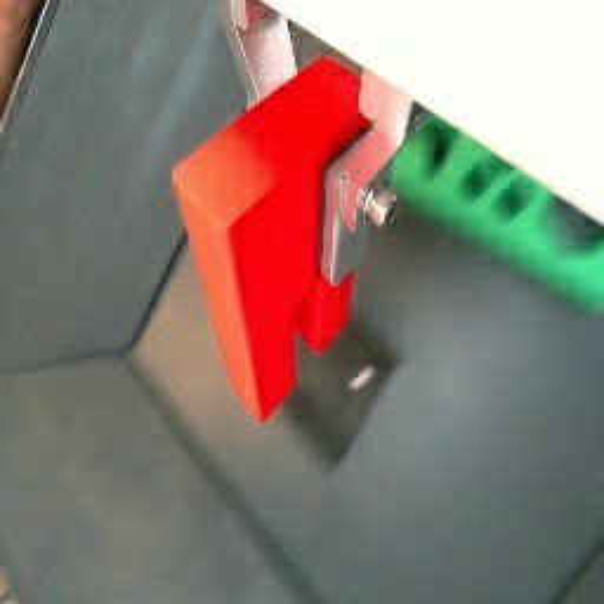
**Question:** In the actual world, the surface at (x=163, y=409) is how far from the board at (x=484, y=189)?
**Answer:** About 0.424 m.

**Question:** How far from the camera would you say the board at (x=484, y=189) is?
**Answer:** About 0.326 m.

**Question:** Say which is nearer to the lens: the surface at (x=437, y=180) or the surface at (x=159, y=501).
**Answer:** The surface at (x=437, y=180).

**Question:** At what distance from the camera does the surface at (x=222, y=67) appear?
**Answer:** About 0.437 m.

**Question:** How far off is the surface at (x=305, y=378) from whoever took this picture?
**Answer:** About 0.420 m.

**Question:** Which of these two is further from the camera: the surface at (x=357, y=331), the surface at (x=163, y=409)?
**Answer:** The surface at (x=163, y=409).

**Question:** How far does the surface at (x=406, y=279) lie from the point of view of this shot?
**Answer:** About 0.392 m.

